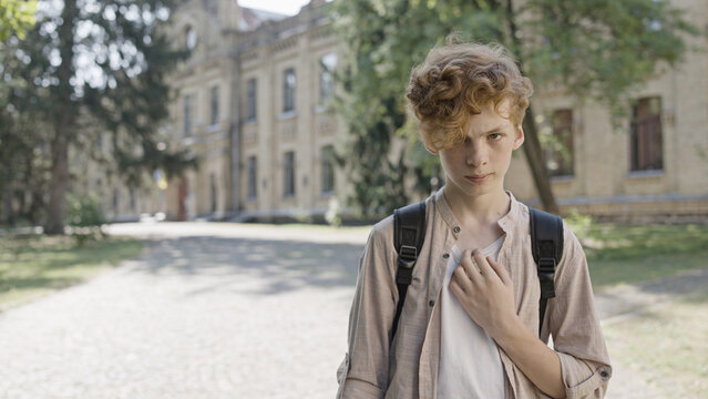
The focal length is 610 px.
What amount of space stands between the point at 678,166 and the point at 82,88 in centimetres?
2097

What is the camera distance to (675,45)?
1334 centimetres

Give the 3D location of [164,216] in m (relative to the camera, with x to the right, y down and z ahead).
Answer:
(-13.03, 1.18, 41.81)

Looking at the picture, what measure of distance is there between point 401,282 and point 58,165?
24084 mm

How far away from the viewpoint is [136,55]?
23953 millimetres

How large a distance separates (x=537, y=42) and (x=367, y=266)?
1542 centimetres

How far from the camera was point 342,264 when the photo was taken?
480 inches

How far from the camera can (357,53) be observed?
16.4m

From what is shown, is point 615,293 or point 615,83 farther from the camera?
point 615,83

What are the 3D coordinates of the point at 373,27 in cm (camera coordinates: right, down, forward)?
(48, -418, 1474)

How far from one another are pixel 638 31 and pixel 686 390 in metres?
11.5

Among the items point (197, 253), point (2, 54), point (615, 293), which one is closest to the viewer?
point (615, 293)

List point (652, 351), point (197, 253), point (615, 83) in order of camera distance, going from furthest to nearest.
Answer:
point (197, 253) → point (615, 83) → point (652, 351)

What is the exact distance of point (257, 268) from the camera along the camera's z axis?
1182 centimetres

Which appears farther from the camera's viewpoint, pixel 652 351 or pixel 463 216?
pixel 652 351

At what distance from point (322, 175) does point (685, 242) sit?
64.6 feet

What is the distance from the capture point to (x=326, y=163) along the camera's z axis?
102ft

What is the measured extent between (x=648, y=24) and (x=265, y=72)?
945 inches

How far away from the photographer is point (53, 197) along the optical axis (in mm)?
23141

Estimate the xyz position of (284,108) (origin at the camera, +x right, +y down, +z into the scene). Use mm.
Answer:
(-3890, -5095, 33875)

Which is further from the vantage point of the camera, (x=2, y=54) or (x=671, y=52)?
(x=2, y=54)

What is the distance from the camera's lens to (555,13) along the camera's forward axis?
13.5 m

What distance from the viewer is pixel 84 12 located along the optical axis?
74.0 feet
